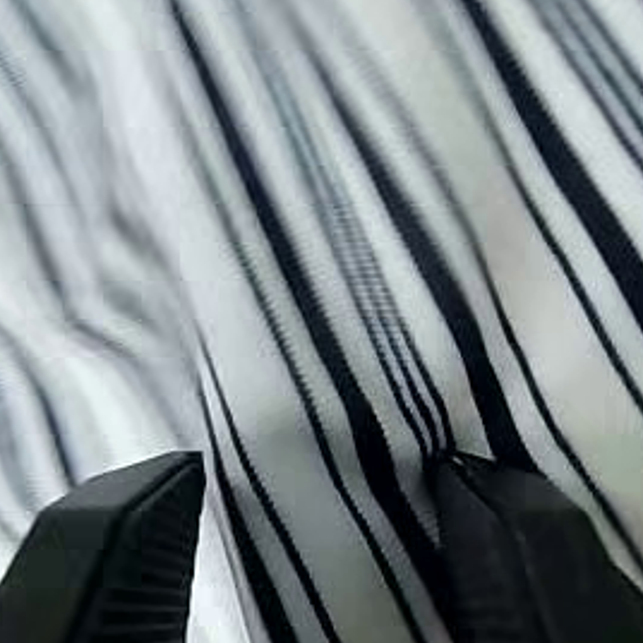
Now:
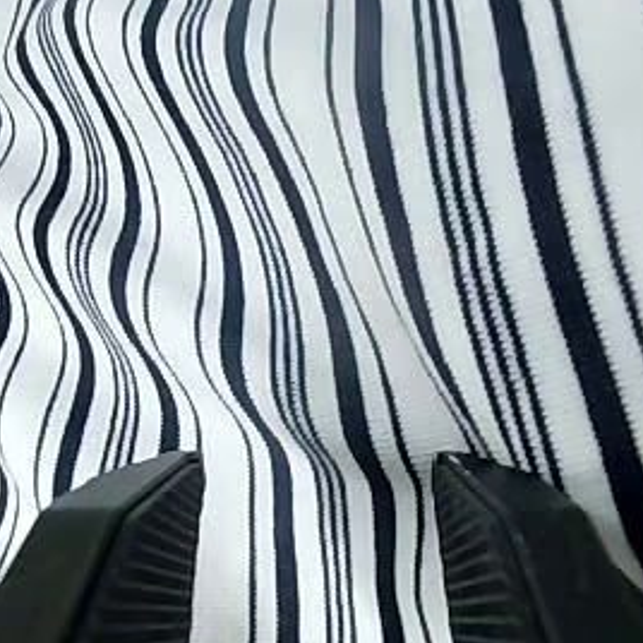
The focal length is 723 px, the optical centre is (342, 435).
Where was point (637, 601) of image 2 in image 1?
on the gripper
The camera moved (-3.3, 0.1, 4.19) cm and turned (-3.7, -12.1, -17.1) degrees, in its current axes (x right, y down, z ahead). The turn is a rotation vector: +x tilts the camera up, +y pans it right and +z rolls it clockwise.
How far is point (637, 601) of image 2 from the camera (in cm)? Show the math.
In image 1: it moves with the camera, so can't triangulate
Estimated depth ≈ 6.3 cm
